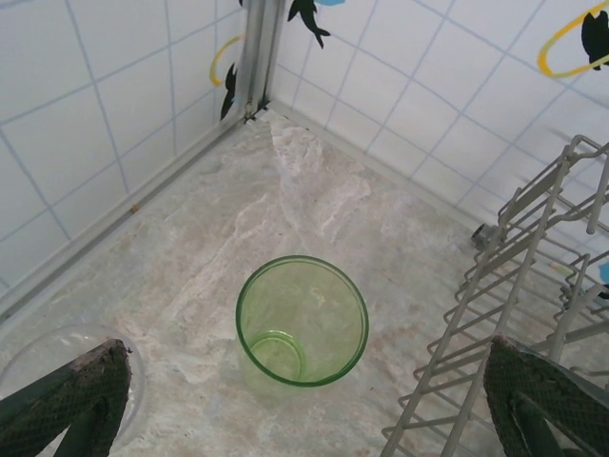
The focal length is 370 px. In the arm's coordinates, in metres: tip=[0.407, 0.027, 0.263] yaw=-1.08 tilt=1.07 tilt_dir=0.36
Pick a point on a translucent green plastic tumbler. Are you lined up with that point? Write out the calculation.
Translucent green plastic tumbler: pixel (284, 326)
Going straight down, the gripper lands at: (234, 436)
Offset right in the image ~ 0.035 m
Offset up in the image ~ 0.090 m
Image right, in the arm's axes = (cos(yaw), sin(yaw)) = (cos(-1.08), sin(-1.08)) = (0.471, -0.882)
Image up, in the arm's axes = (-sin(yaw), cos(yaw)) = (0.882, 0.471)
Move = offset right * image right + offset up * image up = 0.035 * (0.471, -0.882) + 0.090 * (0.882, 0.471) = (0.096, 0.012) m
Target = tip + move = (0.407, 0.027) + (0.096, 0.012) = (0.503, 0.039) m
Distance to move = sqrt(0.096**2 + 0.012**2) = 0.097 m
Lined up (within 0.02 m)? 0.097 >= 0.02, so no
